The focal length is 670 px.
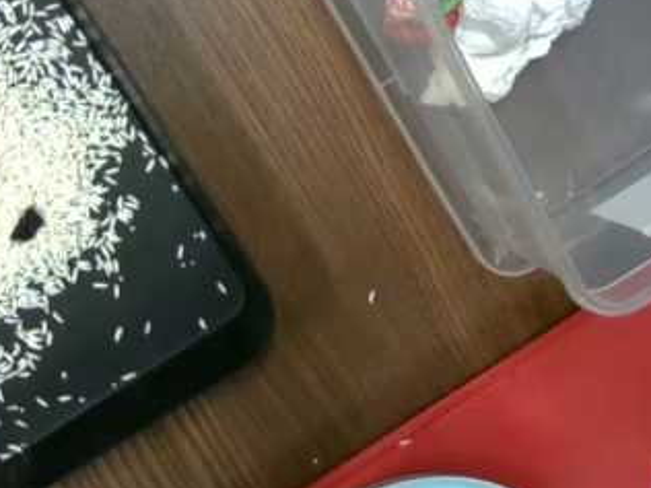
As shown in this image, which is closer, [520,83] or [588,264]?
[588,264]

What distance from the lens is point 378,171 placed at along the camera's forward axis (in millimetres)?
325

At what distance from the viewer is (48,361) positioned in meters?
0.31

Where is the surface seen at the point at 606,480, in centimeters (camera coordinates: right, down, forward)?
(16.0, 13.5, 37.5)

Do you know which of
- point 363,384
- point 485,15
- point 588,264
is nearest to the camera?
point 588,264

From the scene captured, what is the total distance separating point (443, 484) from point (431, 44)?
23.5cm

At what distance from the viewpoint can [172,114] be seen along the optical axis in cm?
30.4

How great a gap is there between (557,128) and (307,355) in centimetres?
16.8

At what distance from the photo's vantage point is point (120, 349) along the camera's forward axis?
31.5cm

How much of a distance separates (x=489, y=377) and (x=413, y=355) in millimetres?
43

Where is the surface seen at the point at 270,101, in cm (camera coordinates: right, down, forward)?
(-2.5, -6.6, 31.0)

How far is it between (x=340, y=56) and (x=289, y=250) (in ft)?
0.31

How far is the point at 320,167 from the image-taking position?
0.32 meters

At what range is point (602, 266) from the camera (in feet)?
0.87

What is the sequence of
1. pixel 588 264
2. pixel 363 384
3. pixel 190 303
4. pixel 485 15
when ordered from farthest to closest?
pixel 363 384
pixel 190 303
pixel 485 15
pixel 588 264

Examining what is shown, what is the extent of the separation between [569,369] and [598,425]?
3.9 cm

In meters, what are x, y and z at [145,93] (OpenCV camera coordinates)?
(-0.081, -0.067, 0.301)

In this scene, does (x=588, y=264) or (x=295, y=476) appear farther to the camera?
(x=295, y=476)

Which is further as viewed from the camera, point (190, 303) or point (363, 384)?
point (363, 384)

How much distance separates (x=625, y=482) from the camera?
378 millimetres

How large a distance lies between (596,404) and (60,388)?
0.916 feet

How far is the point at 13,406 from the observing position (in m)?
0.31

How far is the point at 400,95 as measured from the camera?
319 millimetres
